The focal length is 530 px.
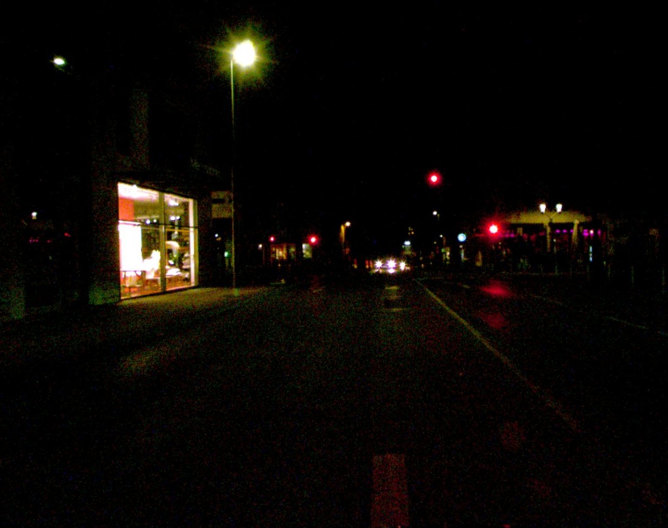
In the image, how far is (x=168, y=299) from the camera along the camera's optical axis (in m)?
18.0

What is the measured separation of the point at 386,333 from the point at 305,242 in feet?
145

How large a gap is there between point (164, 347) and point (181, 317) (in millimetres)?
3487

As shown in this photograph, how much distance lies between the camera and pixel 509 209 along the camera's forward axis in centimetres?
3744

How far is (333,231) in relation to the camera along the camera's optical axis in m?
59.6

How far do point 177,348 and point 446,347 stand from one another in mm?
4801

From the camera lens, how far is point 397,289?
2195 cm

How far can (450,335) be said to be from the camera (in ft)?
33.1

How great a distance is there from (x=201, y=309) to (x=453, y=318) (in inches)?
280

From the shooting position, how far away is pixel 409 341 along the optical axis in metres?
9.54

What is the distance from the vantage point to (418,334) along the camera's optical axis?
33.8ft

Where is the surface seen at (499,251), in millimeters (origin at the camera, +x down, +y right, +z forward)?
(-906, 13015, 39769)

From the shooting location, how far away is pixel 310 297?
1977cm

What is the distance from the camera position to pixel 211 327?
12434mm

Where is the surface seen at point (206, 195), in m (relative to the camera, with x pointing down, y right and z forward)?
(-2.62, -4.69, 20.86)

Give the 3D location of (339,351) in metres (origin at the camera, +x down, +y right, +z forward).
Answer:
(1.46, 0.16, 8.97)
